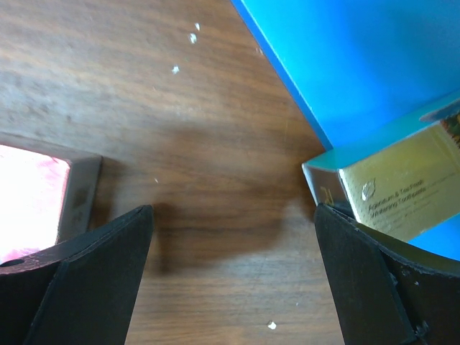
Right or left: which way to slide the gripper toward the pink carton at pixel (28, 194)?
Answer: Left
